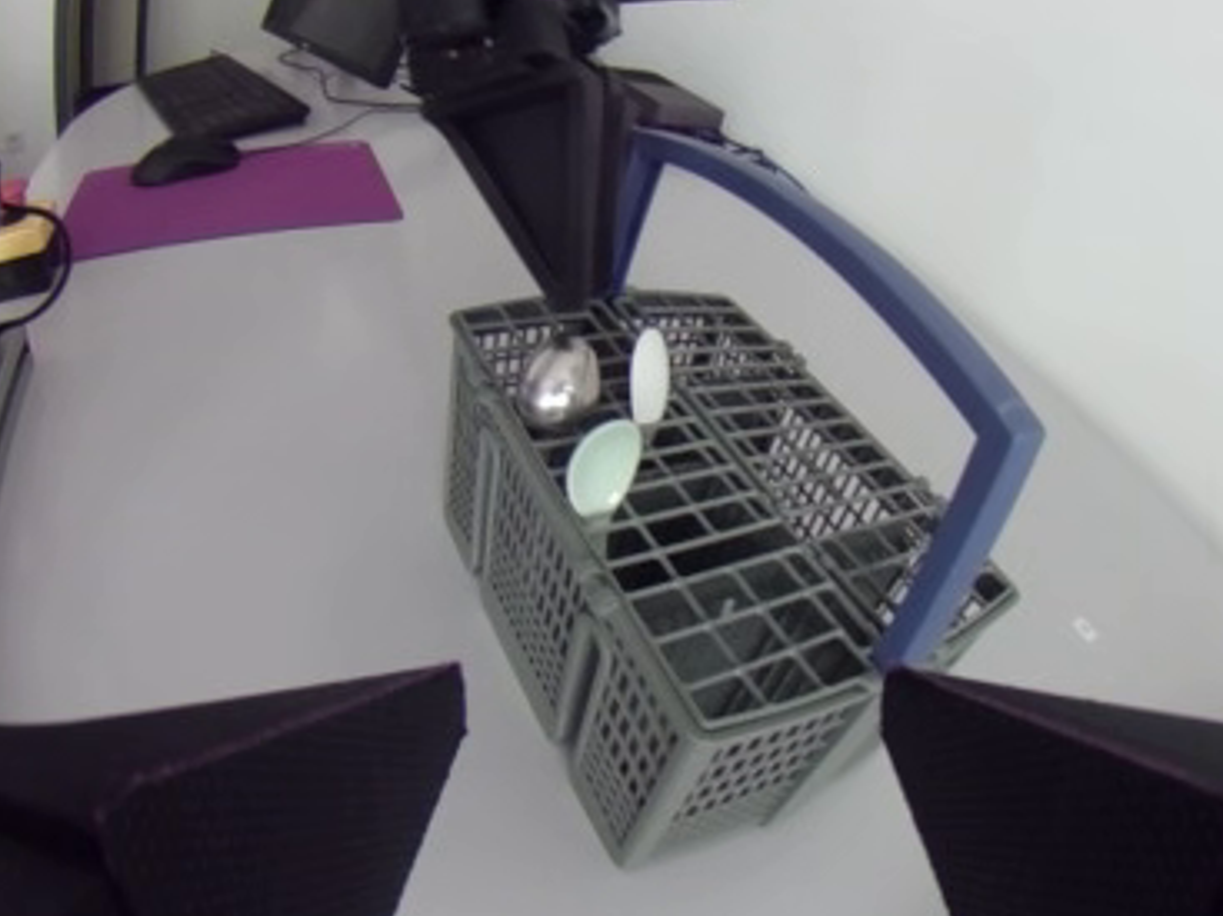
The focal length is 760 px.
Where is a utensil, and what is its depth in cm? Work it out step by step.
Pixel: (561, 381)
Endpoints: (558, 338), (558, 424)
Apparent size = 424 − 338 = 86 px
Actual size ≈ 3.2 cm
Depth = focal length × actual size ÷ apparent size = 760 × 3.2 ÷ 86 = 28.3 cm
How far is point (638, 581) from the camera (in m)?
0.24
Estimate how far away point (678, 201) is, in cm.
83.3
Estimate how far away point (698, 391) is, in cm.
30.7
